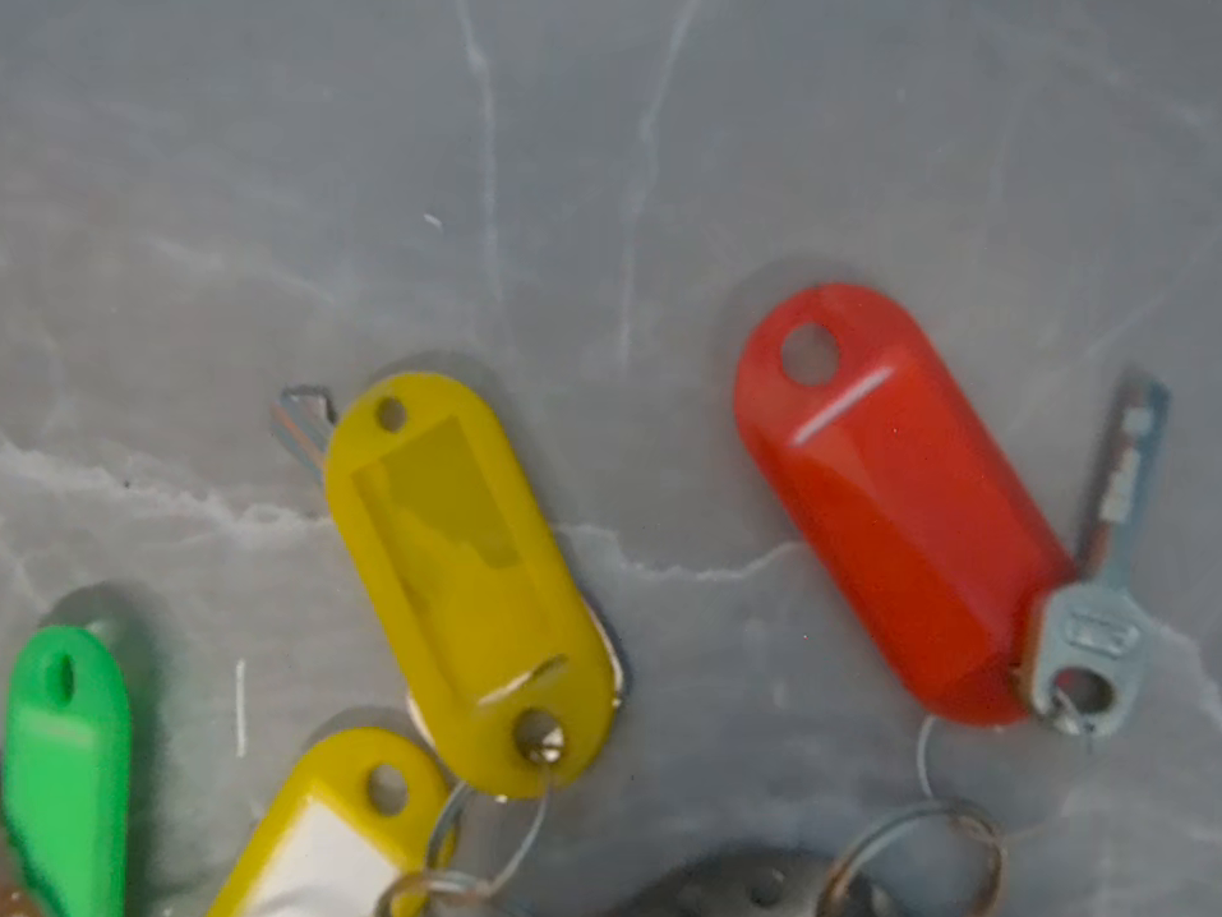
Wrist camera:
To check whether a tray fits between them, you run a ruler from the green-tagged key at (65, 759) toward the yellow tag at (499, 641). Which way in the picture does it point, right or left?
right
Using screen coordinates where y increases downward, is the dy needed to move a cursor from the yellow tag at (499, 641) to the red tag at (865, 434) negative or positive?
negative
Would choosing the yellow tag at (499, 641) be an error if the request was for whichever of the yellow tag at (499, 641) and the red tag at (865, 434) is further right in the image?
yes
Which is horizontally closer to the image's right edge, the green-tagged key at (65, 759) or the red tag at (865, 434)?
the red tag
